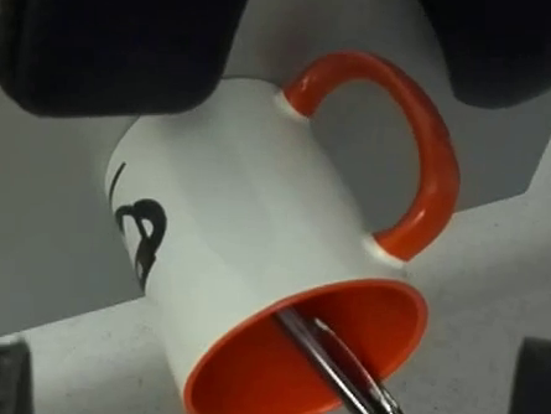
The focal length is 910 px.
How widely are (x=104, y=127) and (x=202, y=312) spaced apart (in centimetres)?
8.6

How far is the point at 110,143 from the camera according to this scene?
0.33 metres

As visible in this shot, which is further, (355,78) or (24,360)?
(355,78)

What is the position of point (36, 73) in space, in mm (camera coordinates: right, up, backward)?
(-69, 39, -259)

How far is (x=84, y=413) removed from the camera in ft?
1.62

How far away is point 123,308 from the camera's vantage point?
1.432 ft

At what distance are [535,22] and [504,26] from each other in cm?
1.1

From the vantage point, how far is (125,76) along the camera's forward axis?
10.67 inches

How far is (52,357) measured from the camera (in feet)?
1.47

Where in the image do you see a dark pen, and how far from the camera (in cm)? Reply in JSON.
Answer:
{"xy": [343, 381], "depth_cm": 31.9}

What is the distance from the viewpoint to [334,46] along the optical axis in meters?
0.34

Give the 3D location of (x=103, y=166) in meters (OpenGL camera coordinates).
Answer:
(-0.065, 0.015, -0.338)

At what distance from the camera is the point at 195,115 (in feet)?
1.05

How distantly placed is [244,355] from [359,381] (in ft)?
0.14

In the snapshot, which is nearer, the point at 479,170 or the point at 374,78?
the point at 374,78

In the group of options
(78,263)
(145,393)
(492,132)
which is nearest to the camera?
(78,263)

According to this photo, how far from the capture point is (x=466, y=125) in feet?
1.33

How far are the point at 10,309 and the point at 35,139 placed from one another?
9.7cm
